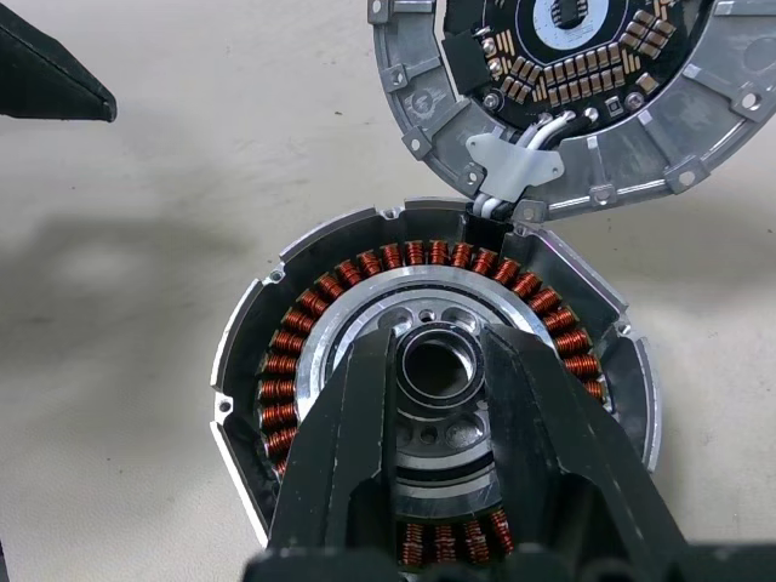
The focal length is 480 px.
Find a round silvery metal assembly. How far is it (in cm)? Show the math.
Pixel: (416, 269)
Endpoints: (356, 212), (485, 520)
Size in the image = √((485 - 356)² + (520 - 212)²) = 334 px
Actual size ≈ 7.2 cm
Distance = focal length × actual size / size in the image = 480 × 7.2 / 334 = 10.3 cm
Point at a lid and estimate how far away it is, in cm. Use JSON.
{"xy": [555, 108], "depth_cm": 10.6}
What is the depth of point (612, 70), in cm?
9.9
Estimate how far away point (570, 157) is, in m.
0.106
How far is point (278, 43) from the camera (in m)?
0.222
